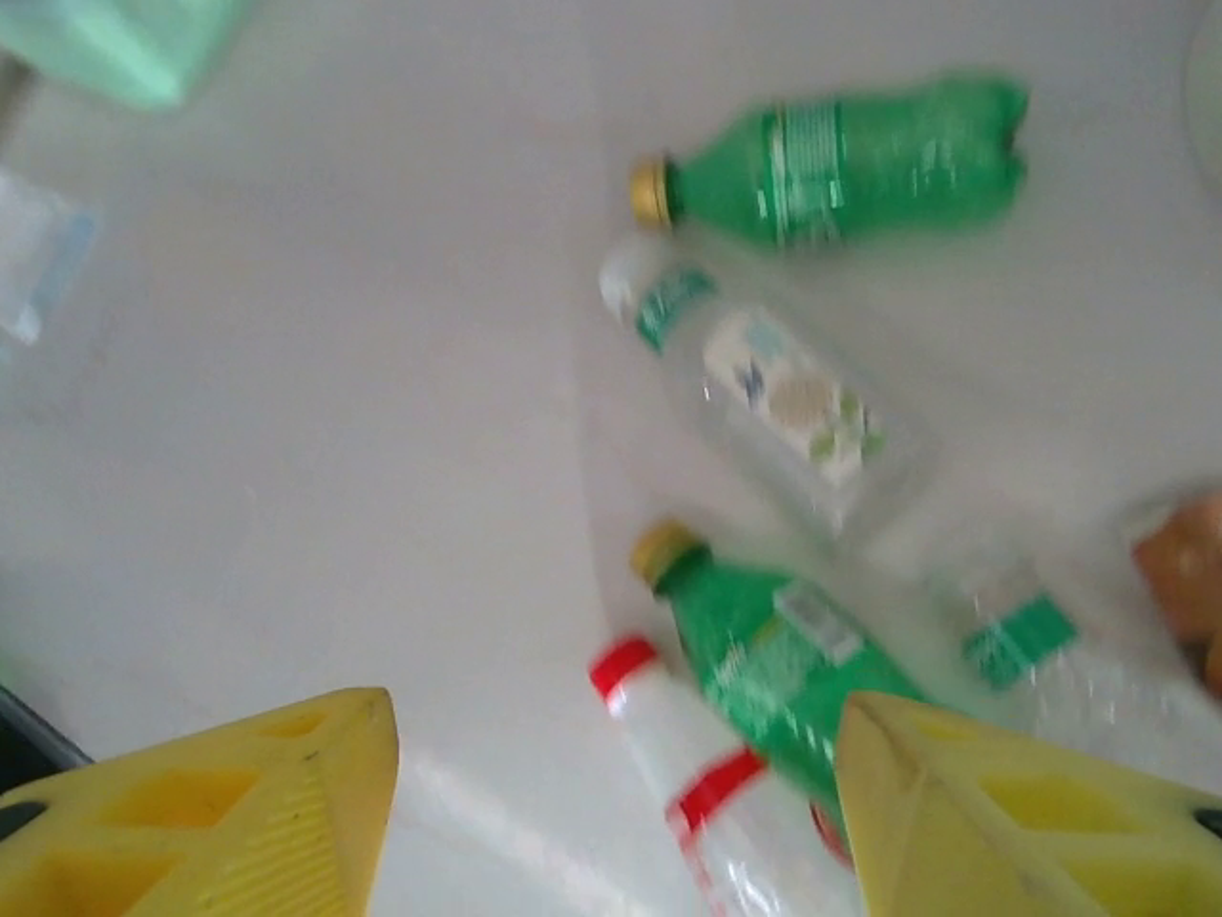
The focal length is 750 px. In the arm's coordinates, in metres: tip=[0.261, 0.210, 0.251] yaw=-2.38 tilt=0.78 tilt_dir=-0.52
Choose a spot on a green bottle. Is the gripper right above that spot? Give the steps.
Green bottle: at (783, 660)
Going straight down, the gripper lands at: (754, 689)
Offset right in the image ≈ 0.010 m
Offset up in the image ≈ 0.009 m
Image right, in the arm's axes = (cos(yaw), sin(yaw)) = (cos(-2.38), sin(-2.38)) = (-0.724, -0.690)
Image up, in the arm's axes = (-sin(yaw), cos(yaw)) = (0.690, -0.724)
Move = offset right · image right + offset up · image up = 0.010 · (-0.724, -0.690) + 0.009 · (0.690, -0.724) = (-0.001, -0.013) m
Goal = tip + move = (0.261, 0.210) + (-0.001, -0.013) = (0.260, 0.197) m
Distance to move = √((-0.001)² + (-0.013)²) = 0.013 m
Lined up (within 0.02 m)? 0.013 < 0.02, so yes
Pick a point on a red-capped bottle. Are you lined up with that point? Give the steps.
Red-capped bottle: at (697, 793)
Going straight down, the gripper lands at: (754, 689)
Offset right in the image ≈ -0.023 m
Offset up in the image ≈ -0.037 m
Image right, in the arm's axes = (cos(yaw), sin(yaw)) = (cos(-2.38), sin(-2.38)) = (-0.724, -0.690)
Image up, in the arm's axes = (-sin(yaw), cos(yaw)) = (0.690, -0.724)
Move = offset right · image right + offset up · image up = -0.023 · (-0.724, -0.690) + (-0.037) · (0.690, -0.724) = (-0.009, 0.043) m
Goal = tip + move = (0.261, 0.210) + (-0.009, 0.043) = (0.252, 0.253) m
Distance to move = √((-0.009)² + 0.043²) = 0.044 m
Lined up (within 0.02 m)? 0.044 ≥ 0.02, so no
